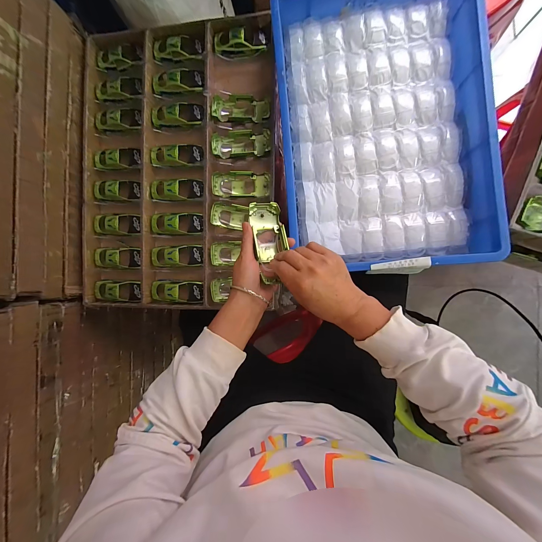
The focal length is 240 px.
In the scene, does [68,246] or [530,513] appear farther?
[68,246]

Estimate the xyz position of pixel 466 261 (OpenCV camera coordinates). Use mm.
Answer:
(345, -17, 424)

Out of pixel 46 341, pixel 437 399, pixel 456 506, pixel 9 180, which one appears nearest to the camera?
pixel 456 506

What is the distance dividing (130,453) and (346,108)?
0.650 metres

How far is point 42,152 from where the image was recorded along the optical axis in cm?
50.0

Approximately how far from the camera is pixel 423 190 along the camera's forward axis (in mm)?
465

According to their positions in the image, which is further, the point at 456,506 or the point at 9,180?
the point at 9,180

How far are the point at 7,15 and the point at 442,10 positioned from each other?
0.828 m

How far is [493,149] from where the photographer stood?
1.336 feet

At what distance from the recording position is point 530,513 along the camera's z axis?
18.7cm

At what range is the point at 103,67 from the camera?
0.599 m

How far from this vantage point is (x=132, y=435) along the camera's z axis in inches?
10.90

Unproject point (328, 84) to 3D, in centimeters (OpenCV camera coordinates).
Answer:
(11.7, -38.2, 49.0)

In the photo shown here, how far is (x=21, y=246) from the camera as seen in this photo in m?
0.458

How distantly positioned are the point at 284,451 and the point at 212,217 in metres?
0.443

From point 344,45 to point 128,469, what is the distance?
30.30 inches

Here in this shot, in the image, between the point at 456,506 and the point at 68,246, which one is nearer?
the point at 456,506

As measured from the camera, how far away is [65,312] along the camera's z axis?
1.784ft

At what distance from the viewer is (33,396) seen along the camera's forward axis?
0.481 meters

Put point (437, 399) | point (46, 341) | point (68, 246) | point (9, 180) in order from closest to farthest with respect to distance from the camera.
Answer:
point (437, 399)
point (9, 180)
point (46, 341)
point (68, 246)

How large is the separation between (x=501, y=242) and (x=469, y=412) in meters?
0.312

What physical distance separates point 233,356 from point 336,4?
2.328ft

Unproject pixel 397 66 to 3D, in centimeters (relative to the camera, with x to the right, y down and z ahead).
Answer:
(24.7, -40.0, 47.0)
